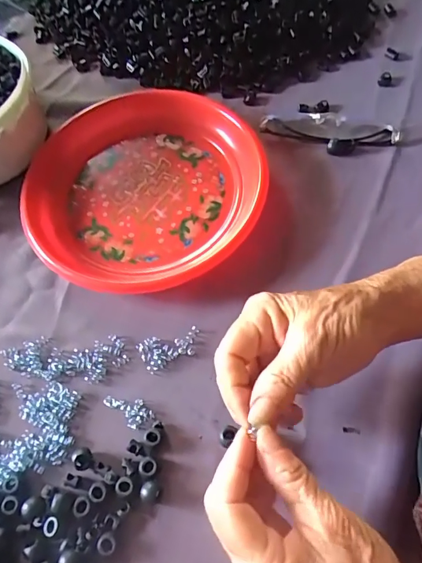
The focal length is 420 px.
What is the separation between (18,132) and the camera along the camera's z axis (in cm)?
39.7

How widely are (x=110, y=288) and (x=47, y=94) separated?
273 mm

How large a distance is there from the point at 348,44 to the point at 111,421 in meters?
0.470

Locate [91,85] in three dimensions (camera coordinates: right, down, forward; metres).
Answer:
(-0.136, -0.223, 0.476)

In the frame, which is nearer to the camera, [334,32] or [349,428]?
[349,428]

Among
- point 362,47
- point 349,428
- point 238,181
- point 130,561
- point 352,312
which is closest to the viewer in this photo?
point 352,312

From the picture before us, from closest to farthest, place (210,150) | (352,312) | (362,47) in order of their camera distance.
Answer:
(352,312) < (210,150) < (362,47)

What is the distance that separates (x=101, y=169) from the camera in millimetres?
424

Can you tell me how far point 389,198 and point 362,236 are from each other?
0.049 metres

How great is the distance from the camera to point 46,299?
37.1 cm

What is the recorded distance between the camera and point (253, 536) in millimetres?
200

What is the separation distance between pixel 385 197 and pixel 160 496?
12.56 inches

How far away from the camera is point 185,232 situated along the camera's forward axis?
15.31 inches

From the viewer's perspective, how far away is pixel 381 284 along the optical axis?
0.266 m

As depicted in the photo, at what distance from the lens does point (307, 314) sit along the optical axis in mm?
250

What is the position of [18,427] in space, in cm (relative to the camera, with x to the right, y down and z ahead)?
(-14.7, 11.1, 32.0)

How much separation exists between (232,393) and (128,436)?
4.49 inches

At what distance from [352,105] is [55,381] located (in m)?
0.419

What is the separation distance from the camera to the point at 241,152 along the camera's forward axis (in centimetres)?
40.4

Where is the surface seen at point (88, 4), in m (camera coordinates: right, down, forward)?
(-0.142, -0.322, 0.488)

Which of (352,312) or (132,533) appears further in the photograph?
(132,533)

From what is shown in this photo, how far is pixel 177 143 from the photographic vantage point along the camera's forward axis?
0.434 meters

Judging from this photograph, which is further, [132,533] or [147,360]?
[147,360]
